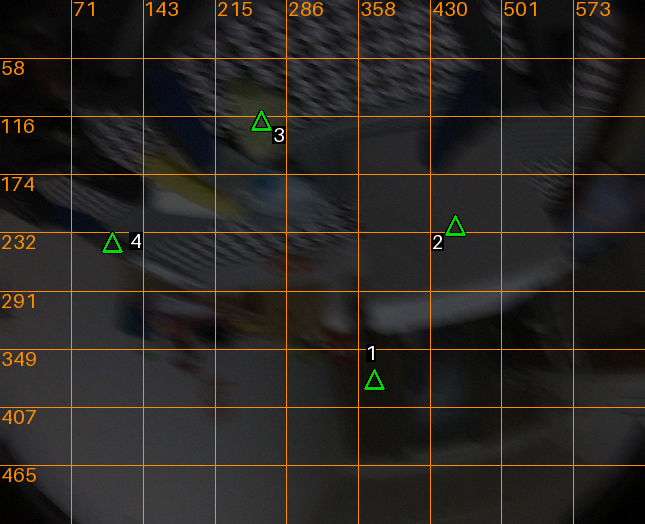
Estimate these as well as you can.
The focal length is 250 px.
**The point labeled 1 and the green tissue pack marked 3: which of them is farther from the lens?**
the point labeled 1

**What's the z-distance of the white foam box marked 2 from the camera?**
0.156 metres

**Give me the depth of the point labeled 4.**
0.347 metres

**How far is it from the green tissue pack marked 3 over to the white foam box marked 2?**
0.157 metres

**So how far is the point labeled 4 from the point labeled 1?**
3.665 metres

